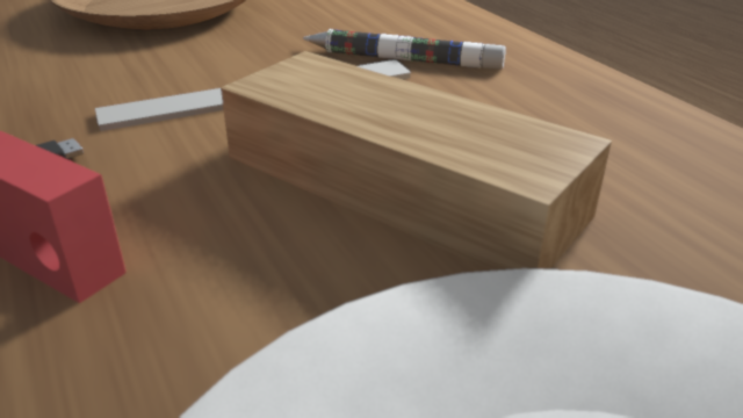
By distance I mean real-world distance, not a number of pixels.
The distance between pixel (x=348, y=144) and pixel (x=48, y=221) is 12.2 centimetres.
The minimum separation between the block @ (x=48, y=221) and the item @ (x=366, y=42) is 23.8 centimetres.
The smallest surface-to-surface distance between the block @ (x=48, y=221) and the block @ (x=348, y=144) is 9.1 centimetres.
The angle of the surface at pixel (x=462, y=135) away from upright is 90 deg.
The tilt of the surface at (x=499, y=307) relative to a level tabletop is 9 deg.
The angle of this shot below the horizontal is 34 deg.
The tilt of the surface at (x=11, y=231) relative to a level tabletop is 90 deg.
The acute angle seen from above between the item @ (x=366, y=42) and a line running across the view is 15 deg.
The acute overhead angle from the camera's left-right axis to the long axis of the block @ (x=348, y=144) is 37 deg.
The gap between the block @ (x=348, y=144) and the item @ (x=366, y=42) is 9.4 centimetres.
